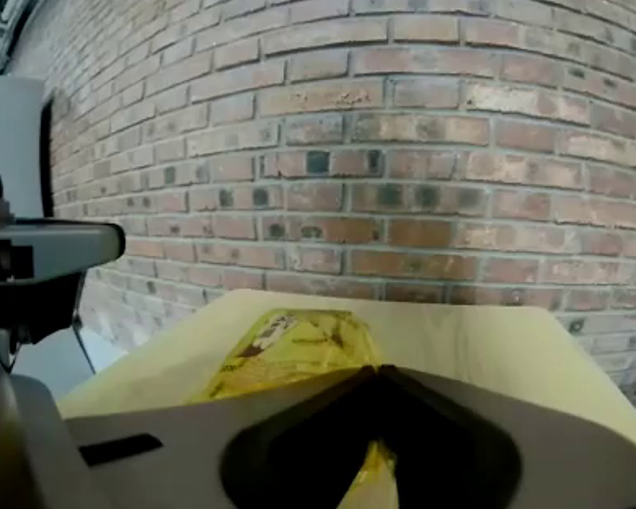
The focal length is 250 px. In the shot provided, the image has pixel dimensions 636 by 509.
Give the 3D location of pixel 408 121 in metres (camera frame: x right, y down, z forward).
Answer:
(0.136, -0.216, 0.344)

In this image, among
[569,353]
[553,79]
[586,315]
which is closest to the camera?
[569,353]

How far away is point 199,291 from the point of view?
2.023 feet

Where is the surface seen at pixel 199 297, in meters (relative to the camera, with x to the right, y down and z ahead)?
(-0.302, 0.108, 0.624)

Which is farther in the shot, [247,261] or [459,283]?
[247,261]

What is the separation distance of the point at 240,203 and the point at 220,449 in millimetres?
490

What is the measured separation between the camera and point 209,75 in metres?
0.451

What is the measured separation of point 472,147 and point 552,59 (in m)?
0.225

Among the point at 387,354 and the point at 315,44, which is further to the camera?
the point at 315,44

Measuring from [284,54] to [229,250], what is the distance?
0.403 metres

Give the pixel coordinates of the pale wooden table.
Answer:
(480, 327)

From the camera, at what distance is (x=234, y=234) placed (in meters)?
0.526

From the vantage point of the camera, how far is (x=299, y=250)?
0.480 meters

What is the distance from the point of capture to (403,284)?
1.390ft

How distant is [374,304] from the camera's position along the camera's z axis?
16.52 inches

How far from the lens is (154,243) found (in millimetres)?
637

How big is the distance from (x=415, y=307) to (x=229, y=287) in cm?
41.1

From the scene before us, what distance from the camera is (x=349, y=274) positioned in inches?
17.99

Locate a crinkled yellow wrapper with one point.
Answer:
[286,351]
